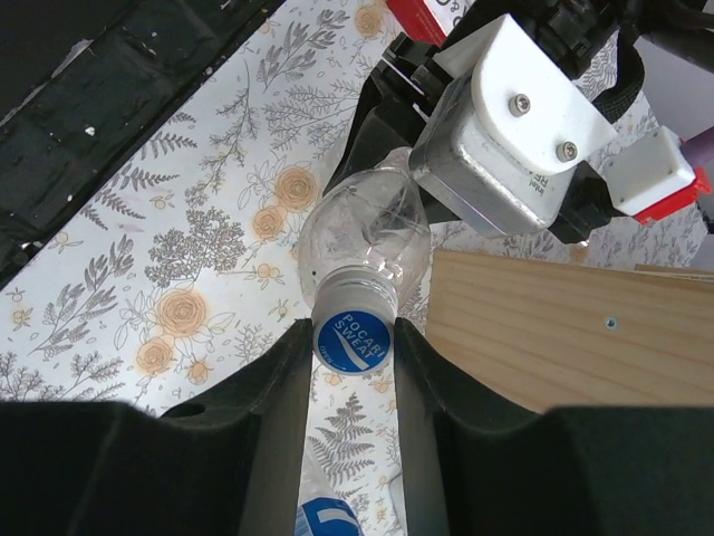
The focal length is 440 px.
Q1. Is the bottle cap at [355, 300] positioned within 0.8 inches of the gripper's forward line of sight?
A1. yes

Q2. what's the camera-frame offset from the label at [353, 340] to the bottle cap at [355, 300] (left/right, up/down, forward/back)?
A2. 0.0 inches to the right, 0.5 inches up, 0.0 inches back

